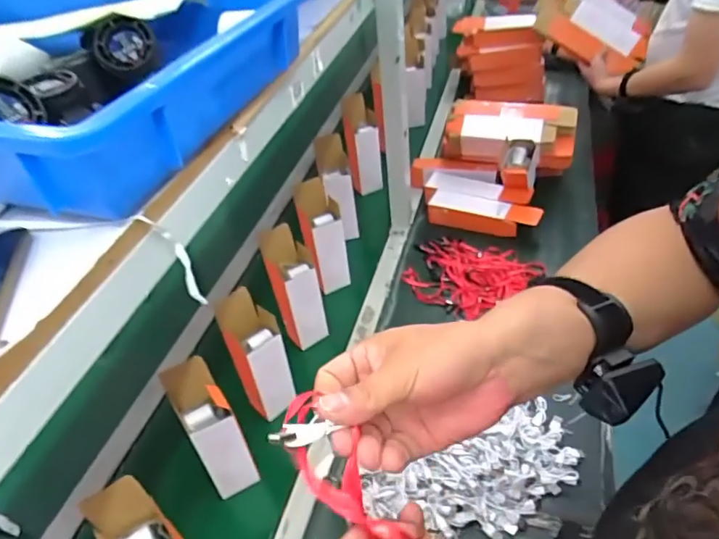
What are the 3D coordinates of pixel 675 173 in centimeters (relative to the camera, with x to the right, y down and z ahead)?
(89.9, -27.3, 152.0)

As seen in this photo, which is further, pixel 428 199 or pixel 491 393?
pixel 428 199

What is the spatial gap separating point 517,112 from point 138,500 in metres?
1.032

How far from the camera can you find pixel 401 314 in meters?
1.116

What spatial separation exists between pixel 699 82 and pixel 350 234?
2.467 feet

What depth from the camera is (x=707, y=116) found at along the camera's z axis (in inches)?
45.28

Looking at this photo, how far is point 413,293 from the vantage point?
108.2 cm

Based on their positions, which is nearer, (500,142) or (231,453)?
(231,453)

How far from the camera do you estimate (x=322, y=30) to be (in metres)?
0.688

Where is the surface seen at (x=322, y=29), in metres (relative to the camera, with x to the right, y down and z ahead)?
(-0.049, -0.315, 0.686)

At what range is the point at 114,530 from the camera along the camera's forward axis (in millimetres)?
580

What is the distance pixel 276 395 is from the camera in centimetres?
84.6

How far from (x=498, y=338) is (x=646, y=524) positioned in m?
0.170

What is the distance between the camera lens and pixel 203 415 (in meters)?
0.704

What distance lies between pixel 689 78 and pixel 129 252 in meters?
1.067

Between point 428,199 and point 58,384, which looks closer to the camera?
point 58,384

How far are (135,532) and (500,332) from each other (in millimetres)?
505

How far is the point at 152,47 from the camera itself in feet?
1.646

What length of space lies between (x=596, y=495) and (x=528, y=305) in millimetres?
500

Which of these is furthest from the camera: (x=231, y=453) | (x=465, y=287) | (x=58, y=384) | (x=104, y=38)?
(x=465, y=287)

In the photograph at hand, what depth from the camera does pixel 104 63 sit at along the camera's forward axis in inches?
19.13

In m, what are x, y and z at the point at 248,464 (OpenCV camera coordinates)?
(-0.163, 0.288, 0.757)

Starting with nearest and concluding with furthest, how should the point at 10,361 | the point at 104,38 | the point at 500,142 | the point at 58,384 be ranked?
1. the point at 10,361
2. the point at 58,384
3. the point at 104,38
4. the point at 500,142
